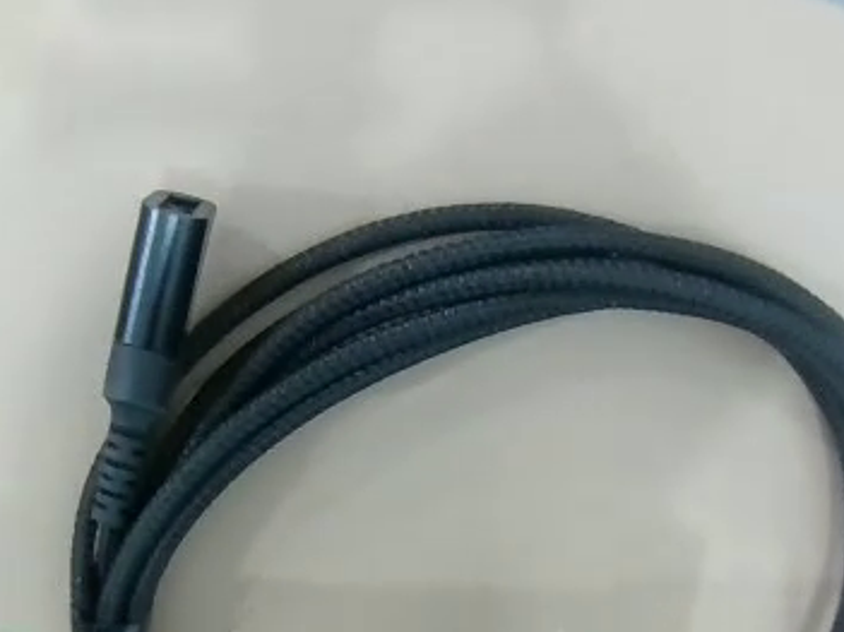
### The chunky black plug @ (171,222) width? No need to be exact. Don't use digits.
One centimetre.

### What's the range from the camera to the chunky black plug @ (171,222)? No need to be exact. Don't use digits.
Twelve centimetres.

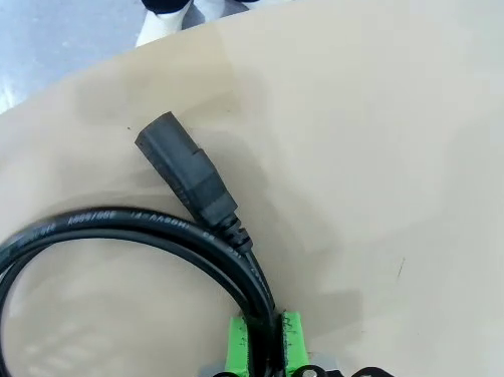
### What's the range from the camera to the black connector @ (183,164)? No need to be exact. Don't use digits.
Thirteen centimetres.

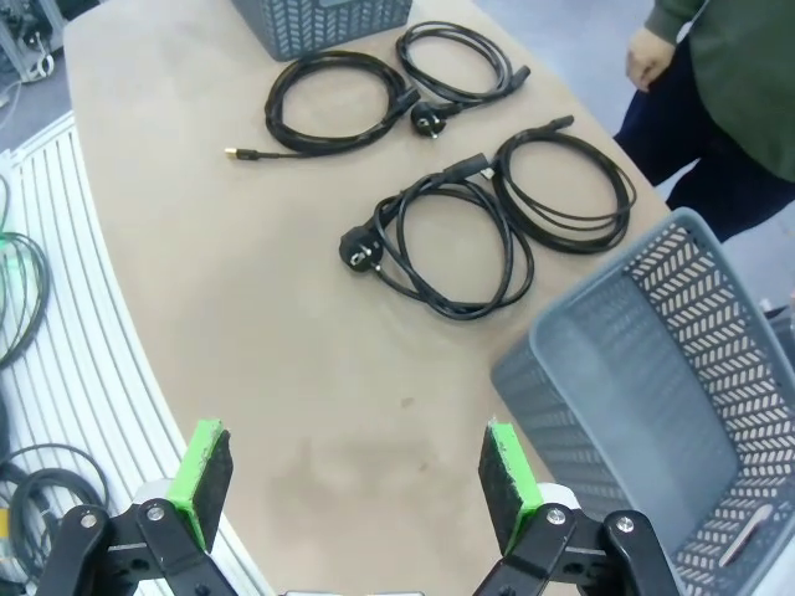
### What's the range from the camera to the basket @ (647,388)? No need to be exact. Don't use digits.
Forty-one centimetres.

